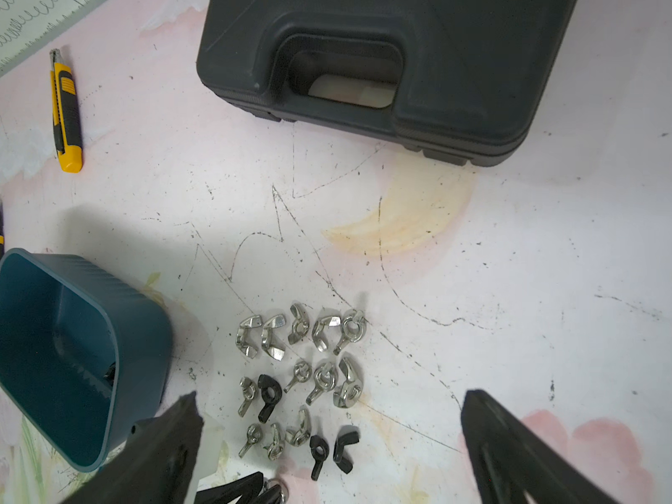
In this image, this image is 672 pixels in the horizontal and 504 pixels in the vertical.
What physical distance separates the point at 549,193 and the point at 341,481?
26.4 cm

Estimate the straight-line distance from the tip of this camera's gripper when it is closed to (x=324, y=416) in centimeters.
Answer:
17.6

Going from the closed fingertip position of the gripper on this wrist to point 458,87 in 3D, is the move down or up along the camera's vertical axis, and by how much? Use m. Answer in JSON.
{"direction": "up", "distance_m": 0.127}

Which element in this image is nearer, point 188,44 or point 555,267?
point 555,267

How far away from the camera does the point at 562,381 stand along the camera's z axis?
0.615ft

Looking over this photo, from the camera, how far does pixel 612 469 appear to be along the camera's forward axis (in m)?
0.180

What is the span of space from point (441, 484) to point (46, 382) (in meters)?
0.470

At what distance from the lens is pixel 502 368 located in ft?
0.655

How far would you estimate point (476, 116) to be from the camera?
5.63 inches

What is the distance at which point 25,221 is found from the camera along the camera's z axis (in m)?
0.433

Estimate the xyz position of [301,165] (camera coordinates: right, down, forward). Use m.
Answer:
(-0.031, -0.072, 0.252)

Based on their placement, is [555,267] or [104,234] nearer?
[555,267]

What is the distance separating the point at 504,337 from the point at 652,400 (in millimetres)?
80

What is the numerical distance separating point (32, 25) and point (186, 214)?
1.375ft

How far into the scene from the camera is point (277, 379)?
0.267 m

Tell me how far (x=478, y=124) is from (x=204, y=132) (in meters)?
0.264

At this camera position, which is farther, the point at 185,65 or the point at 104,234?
the point at 104,234

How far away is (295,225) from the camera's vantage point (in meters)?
0.256

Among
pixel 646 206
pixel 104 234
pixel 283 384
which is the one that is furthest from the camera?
pixel 104 234

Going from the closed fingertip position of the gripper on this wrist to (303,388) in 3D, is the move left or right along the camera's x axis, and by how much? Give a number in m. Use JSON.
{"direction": "left", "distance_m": 0.028}

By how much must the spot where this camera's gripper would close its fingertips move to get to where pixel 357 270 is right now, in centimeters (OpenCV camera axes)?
(1.9, -3.5, 13.9)

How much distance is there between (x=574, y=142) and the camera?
0.594 ft

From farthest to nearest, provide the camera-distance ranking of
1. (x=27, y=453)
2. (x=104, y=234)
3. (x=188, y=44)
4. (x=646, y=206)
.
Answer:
(x=27, y=453)
(x=104, y=234)
(x=188, y=44)
(x=646, y=206)

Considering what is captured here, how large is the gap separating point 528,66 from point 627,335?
0.522ft

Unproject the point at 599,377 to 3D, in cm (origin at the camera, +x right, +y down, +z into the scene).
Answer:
(16.3, 7.2, 18.1)

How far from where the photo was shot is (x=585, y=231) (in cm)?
18.1

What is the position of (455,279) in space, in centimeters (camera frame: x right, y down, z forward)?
(8.6, 1.8, 20.9)
